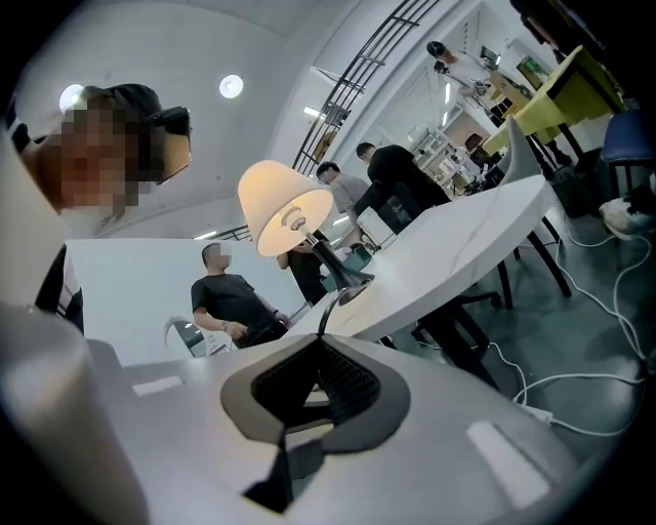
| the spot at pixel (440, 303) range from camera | 0.3 feet |
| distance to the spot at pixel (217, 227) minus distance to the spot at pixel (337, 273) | 18.9 feet |
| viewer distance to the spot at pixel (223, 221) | 19.9 feet |
